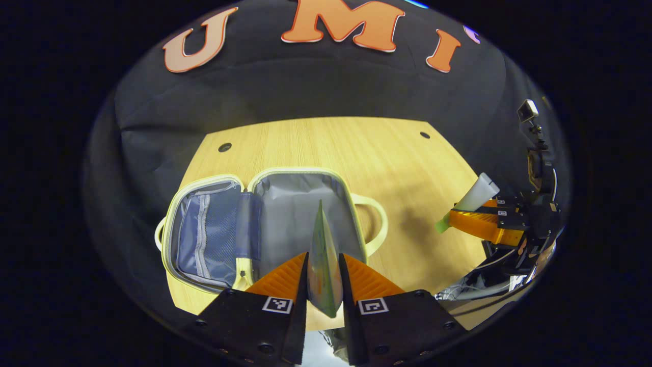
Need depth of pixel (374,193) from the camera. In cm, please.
42.3 cm or so.
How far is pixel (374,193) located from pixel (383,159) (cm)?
They're about 16.0 cm apart.
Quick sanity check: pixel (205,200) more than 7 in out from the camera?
Yes
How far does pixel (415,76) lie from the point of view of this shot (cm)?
Pixel (415,76) sits about 41.3 cm away.
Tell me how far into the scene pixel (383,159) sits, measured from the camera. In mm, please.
Close to 506 mm.
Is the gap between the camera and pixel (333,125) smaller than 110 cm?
Yes
